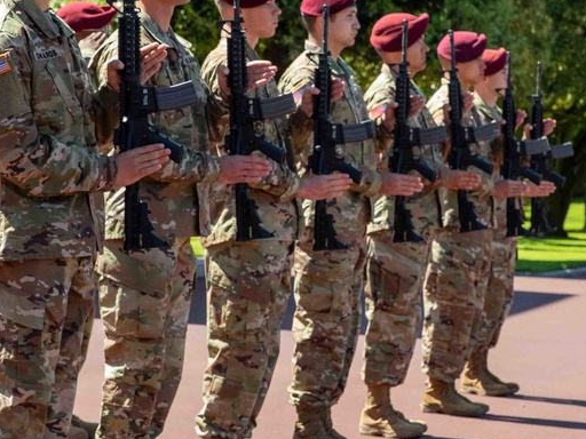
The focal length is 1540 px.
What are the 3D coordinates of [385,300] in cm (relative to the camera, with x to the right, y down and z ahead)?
(50, 44, 838)

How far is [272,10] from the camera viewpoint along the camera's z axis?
703 centimetres

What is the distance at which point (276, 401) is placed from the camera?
9562 mm

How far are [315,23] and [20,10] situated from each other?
8.87ft

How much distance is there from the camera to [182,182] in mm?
6020

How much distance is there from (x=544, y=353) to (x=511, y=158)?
10.3 ft

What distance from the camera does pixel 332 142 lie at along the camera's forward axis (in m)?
7.26

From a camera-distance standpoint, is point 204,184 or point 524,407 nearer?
point 204,184

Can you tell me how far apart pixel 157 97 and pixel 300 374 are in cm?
236

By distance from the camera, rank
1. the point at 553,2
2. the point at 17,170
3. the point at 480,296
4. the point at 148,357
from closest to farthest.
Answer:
the point at 17,170 → the point at 148,357 → the point at 480,296 → the point at 553,2

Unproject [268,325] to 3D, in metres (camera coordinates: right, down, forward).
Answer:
(-0.11, 0.46, 6.71)

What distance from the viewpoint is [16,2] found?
5.14 meters

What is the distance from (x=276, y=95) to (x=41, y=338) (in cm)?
209

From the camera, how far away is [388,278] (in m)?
8.39

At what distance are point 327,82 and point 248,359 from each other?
1.40m

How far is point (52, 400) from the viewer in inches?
211

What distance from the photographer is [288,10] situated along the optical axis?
19609 millimetres

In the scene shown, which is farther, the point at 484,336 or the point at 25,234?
the point at 484,336

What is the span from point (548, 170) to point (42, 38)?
5889 mm

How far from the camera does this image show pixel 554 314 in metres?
15.6

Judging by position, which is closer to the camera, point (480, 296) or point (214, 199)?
point (214, 199)

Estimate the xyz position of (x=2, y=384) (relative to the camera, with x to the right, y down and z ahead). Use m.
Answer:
(-0.95, 0.54, 5.05)

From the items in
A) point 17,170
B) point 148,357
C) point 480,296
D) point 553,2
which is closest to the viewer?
point 17,170
